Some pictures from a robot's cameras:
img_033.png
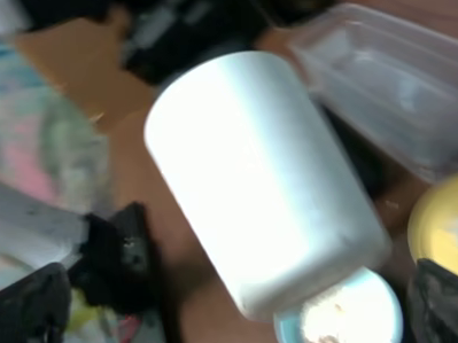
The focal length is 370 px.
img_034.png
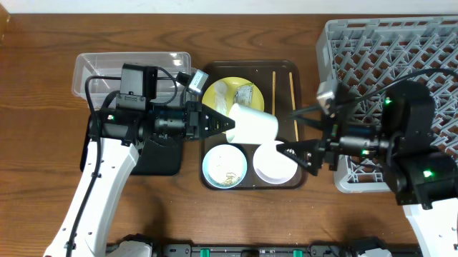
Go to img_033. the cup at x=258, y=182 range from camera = 12.9cm.
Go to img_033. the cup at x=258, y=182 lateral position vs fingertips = 0.9cm right.
